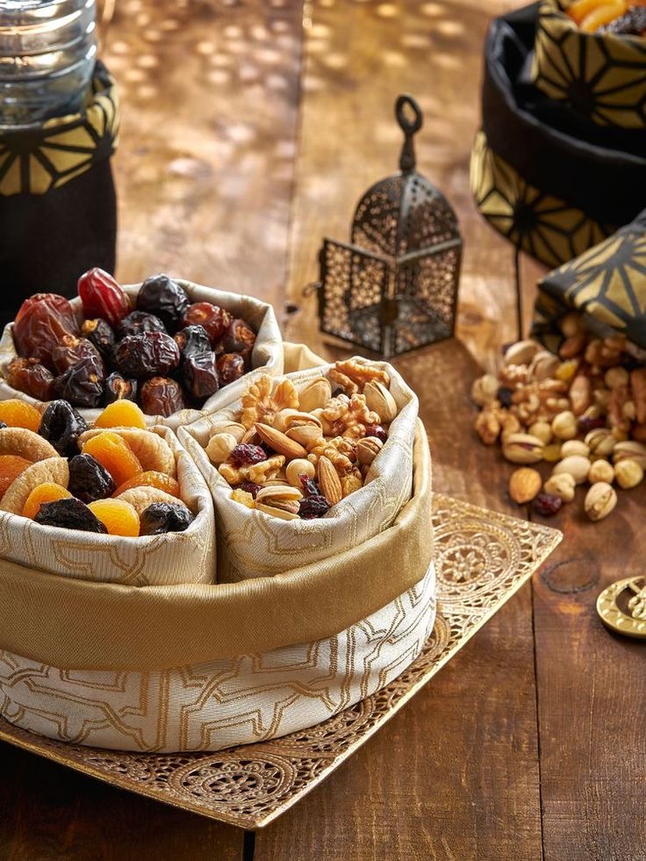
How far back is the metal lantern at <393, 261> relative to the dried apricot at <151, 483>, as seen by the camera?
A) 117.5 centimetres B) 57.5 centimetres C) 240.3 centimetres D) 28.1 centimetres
D
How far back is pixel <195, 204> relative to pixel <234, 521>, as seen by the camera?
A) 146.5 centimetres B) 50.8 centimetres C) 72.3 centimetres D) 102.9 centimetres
B
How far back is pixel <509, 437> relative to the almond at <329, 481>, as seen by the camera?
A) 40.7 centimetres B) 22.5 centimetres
B
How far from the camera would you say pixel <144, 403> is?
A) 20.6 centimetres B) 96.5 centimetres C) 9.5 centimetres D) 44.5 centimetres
B
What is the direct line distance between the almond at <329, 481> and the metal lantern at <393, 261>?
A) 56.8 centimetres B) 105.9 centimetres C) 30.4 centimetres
C
